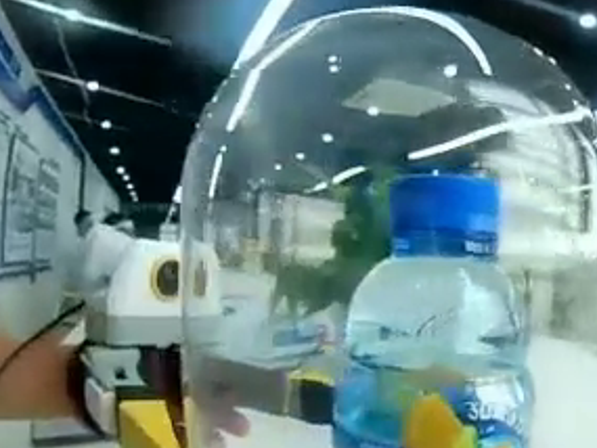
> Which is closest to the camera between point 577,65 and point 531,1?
Point 531,1
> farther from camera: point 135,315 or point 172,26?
Point 172,26
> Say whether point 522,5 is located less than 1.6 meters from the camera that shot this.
No
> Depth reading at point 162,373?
About 0.26 meters
